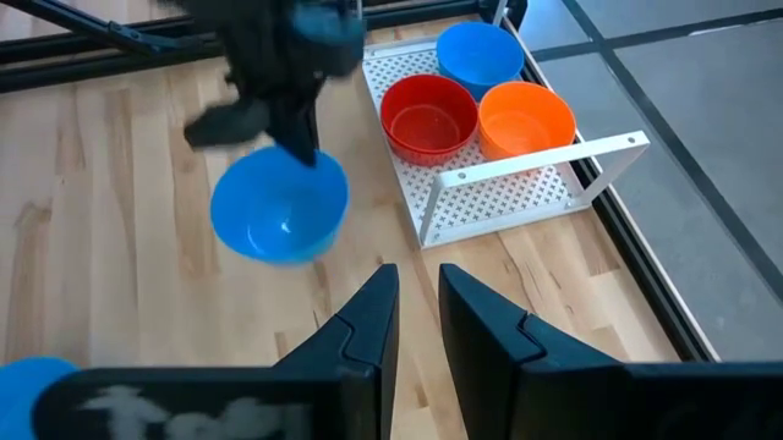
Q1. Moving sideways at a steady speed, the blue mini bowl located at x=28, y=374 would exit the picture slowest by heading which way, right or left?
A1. Right.

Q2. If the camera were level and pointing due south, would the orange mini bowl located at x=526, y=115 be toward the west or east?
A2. West.

